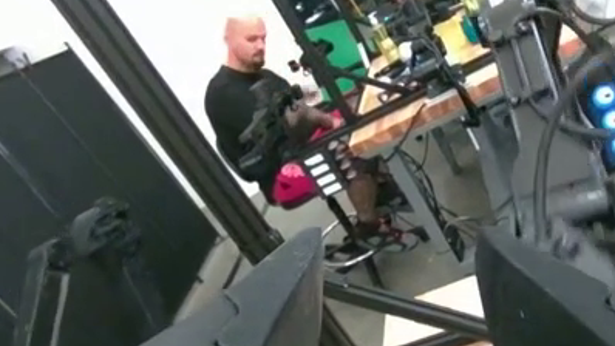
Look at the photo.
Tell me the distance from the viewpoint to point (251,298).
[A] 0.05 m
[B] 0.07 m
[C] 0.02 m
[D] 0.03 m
[B]
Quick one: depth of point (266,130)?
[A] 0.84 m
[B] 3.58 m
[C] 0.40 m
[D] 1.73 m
[D]
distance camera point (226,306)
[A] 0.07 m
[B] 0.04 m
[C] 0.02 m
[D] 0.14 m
[A]
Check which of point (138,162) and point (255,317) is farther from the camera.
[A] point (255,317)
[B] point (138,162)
[B]
